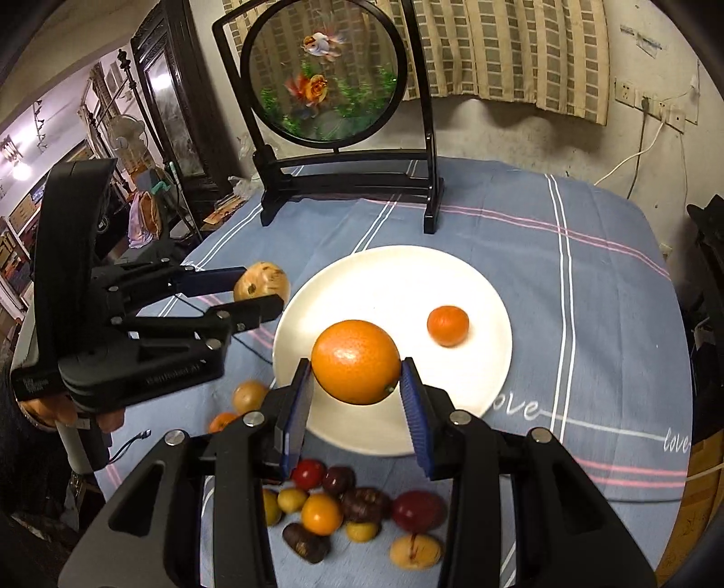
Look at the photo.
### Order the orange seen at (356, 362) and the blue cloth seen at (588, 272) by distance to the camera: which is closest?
the orange

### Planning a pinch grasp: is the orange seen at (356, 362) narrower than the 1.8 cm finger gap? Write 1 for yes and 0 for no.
0

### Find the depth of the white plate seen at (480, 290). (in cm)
approx. 29.5 cm

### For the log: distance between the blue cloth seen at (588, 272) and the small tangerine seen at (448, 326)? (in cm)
approx. 23.4 cm

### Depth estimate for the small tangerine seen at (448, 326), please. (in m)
approx. 0.264 m

